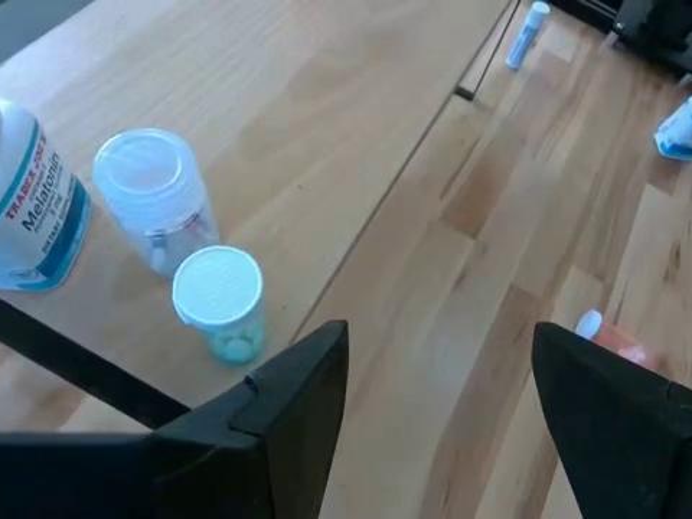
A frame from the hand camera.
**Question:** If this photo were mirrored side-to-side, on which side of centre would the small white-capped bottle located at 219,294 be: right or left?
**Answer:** right

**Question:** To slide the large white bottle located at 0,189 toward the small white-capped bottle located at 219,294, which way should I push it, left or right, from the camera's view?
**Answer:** right

